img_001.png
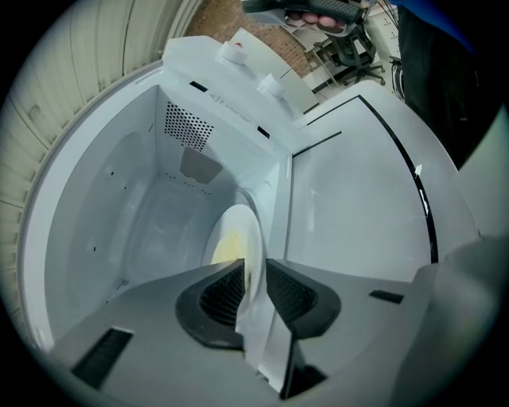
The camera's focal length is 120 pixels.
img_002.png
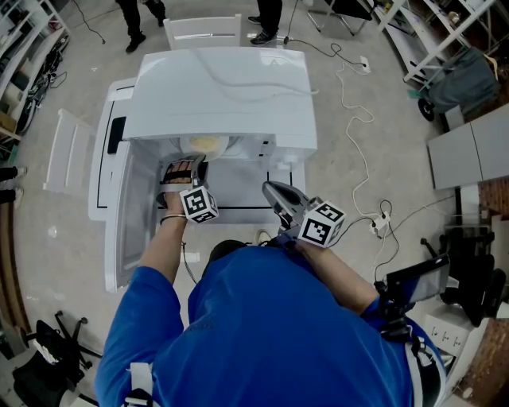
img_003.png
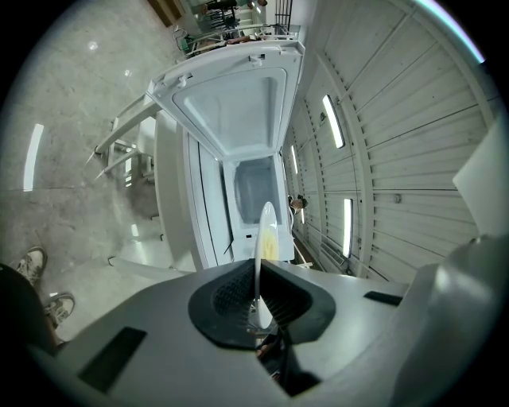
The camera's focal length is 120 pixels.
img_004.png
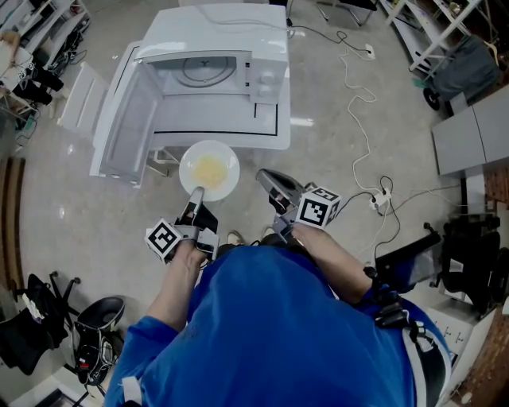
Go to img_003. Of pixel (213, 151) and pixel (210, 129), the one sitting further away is pixel (213, 151).
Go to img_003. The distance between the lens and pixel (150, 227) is 77 cm.
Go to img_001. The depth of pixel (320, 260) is 11 cm.
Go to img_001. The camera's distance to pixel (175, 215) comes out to 28 cm.
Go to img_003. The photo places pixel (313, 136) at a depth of 318 cm.
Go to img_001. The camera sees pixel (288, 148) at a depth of 18 cm.
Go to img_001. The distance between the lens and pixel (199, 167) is 21 cm.
